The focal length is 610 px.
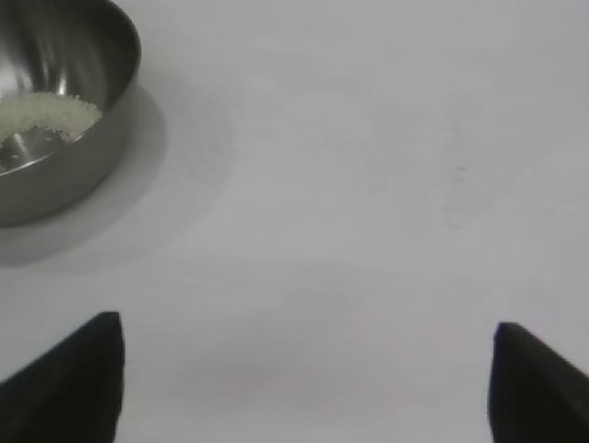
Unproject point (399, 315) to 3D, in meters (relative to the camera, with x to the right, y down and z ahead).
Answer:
(0.063, 0.057, 0.370)

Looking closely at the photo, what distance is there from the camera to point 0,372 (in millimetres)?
354

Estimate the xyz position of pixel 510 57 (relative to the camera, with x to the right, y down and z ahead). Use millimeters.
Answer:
(187, -142, 526)

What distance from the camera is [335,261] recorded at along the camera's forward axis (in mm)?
397

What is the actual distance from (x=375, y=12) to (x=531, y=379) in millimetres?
521

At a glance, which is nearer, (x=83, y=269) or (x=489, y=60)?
(x=83, y=269)

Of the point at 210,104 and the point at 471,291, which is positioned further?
the point at 210,104

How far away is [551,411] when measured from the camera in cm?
9.7

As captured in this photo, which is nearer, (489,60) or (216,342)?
(216,342)

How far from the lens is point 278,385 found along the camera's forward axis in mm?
345

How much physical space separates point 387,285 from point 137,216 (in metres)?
0.176

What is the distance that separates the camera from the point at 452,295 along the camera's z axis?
14.89 inches

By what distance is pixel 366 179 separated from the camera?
17.38 inches

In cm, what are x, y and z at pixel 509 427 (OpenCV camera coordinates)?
(3.9, 3.7, 11.2)

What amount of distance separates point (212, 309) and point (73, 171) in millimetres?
116

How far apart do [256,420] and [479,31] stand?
1.306ft

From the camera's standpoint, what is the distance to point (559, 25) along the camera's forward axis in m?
0.552

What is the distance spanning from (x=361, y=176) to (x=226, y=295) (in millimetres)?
134

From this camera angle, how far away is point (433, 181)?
0.439 m

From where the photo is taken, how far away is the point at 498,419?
117mm

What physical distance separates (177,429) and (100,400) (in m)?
0.235
